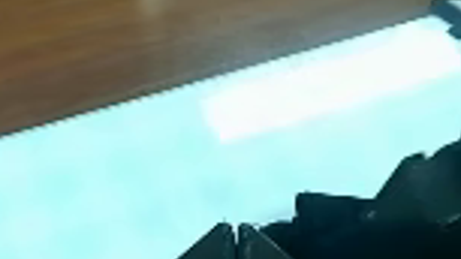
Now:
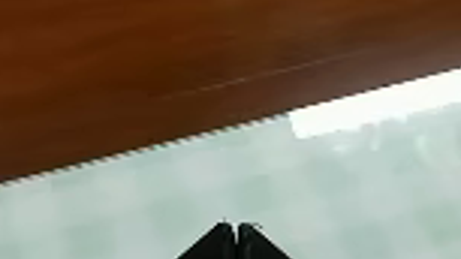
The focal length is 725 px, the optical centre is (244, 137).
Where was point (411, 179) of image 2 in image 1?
[266, 140]
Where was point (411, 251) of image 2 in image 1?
[265, 198]
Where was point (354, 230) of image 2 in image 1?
[217, 184]
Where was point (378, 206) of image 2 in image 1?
[238, 164]
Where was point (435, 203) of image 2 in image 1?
[286, 159]
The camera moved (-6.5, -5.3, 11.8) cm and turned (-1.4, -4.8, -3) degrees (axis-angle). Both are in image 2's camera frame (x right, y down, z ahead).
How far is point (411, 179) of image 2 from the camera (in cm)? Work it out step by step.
Same point in image 1: (266, 140)
Lens distortion: small
Corrected for the turn = (266, 140) rotated by (1.4, 4.8, 3) degrees = (327, 125)
Parallax in x = 327 - 411 = -84 px
Pixels from centre = 327 - 244 = 83 px
Depth = (focal length * move right - pixels from centre * move ahead) / parallax = (725 * (-6.5) - 83 * 11.8) / (-84) = (-4712.5 - 979.4) / (-84) = -5691.9 / (-84) = 67.8 cm
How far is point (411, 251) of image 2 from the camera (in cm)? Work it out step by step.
Same point in image 1: (265, 198)
Lens distortion: small
Corrected for the turn = (265, 198) rotated by (1.4, 4.8, 3) degrees = (323, 183)
Parallax in x = 323 - 411 = -88 px
Pixels from centre = 323 - 244 = 79 px
Depth = (focal length * move right - pixels from centre * move ahead) / parallax = (725 * (-6.5) - 79 * 11.8) / (-88) = (-4712.5 - 932.2) / (-88) = -5644.7 / (-88) = 64.1 cm
